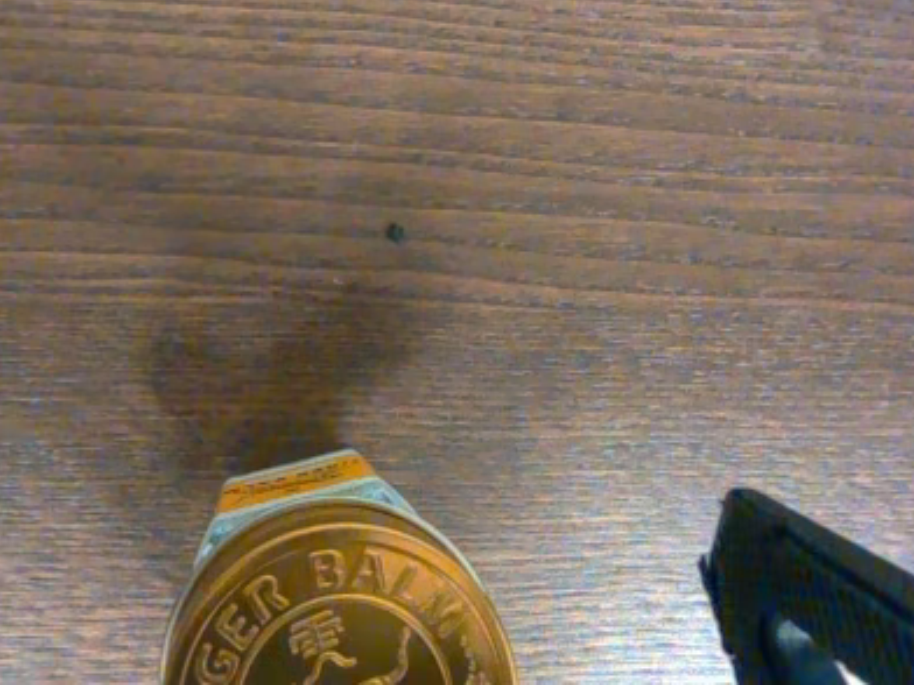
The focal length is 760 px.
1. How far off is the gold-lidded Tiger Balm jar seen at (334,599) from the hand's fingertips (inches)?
0.5 in
